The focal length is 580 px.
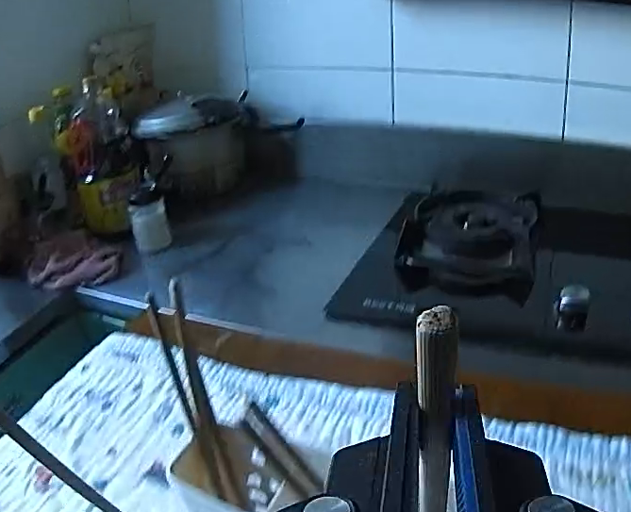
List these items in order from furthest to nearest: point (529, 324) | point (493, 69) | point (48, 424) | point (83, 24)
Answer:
point (83, 24) → point (493, 69) → point (529, 324) → point (48, 424)

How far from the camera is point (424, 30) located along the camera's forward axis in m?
1.000

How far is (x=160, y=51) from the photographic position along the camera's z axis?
1.273 meters

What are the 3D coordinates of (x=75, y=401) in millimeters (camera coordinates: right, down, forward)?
(-286, 166, 628)

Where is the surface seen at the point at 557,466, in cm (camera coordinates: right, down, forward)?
(21.3, 19.3, 46.9)

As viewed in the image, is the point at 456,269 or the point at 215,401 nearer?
the point at 215,401

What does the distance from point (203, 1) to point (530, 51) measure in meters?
0.699

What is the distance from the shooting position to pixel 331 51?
1098 mm

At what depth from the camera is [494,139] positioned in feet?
3.320

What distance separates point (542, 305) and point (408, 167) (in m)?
0.464

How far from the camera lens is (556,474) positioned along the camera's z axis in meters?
0.461

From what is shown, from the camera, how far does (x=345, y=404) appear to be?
22.98 inches

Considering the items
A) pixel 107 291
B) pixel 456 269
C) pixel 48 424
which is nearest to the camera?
pixel 48 424

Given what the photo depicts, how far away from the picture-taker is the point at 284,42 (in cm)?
113.3

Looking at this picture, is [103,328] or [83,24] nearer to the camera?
[103,328]

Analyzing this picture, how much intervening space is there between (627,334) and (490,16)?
60.6cm

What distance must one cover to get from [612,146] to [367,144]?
1.543ft

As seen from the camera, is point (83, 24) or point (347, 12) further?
point (83, 24)

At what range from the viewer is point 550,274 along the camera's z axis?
31.35 inches

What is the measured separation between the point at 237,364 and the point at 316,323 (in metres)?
0.131

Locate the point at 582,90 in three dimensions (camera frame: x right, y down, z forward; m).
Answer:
(0.462, -0.296, 0.920)

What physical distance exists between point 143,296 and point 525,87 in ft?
2.427

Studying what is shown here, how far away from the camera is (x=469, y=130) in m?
1.036
